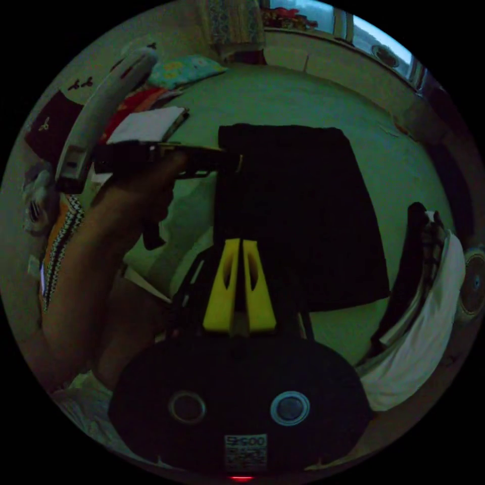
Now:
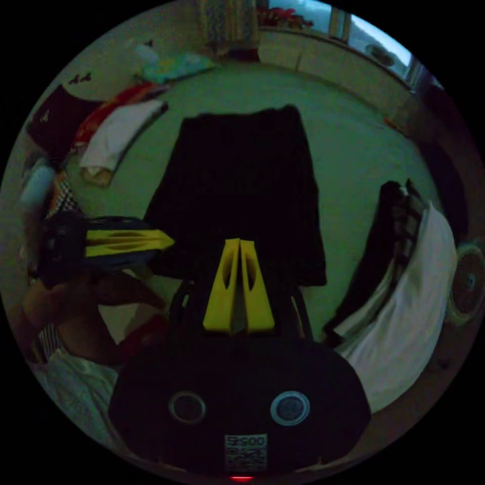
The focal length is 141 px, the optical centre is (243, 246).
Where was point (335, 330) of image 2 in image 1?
[380, 339]
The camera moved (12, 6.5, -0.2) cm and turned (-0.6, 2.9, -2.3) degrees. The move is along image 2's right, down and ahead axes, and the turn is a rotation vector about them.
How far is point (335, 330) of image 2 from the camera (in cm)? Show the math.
Same point in image 1: (380, 339)
Lens distortion: too large to triangulate
Depth ≈ 20.2 cm
